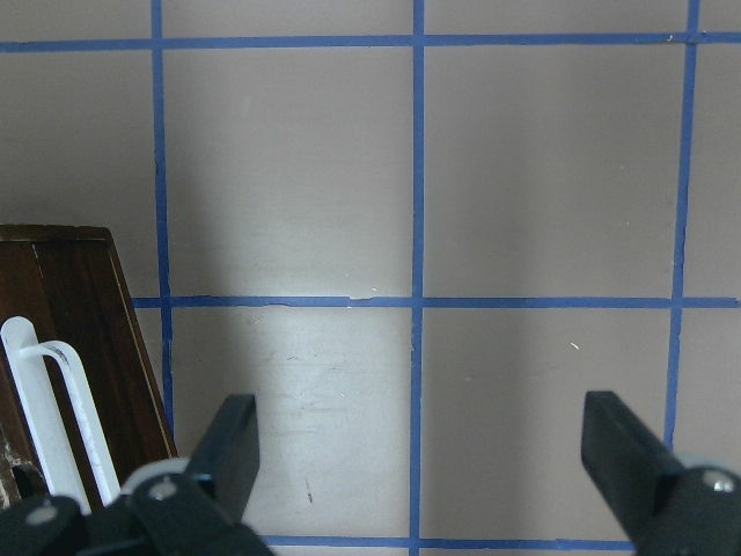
- the long white bar handle near (24, 352) left/right of gripper: left
- end effector approach offset of the long white bar handle near (24, 352): 17.7 cm
